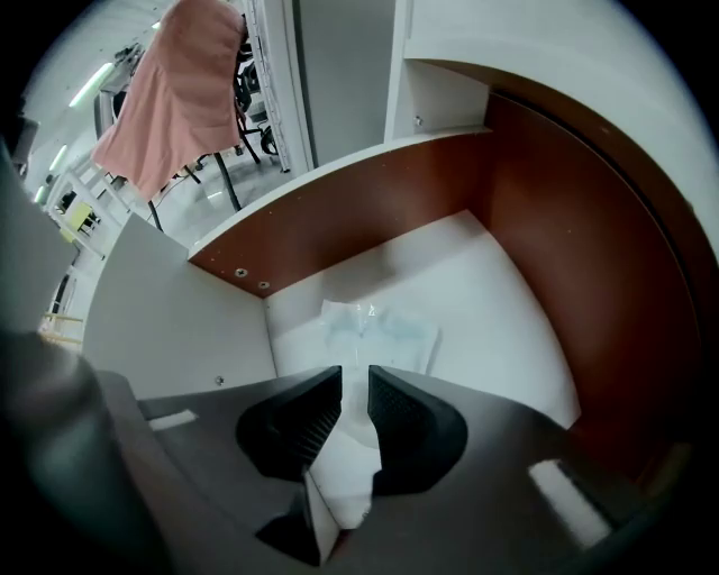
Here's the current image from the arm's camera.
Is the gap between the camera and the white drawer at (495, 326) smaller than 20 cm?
Yes.
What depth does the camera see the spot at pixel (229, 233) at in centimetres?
10.6 cm.
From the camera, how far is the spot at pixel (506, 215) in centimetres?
13.3 cm.
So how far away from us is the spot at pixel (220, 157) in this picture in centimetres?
49.4 cm.
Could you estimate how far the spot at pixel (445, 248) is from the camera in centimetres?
16.3 cm.
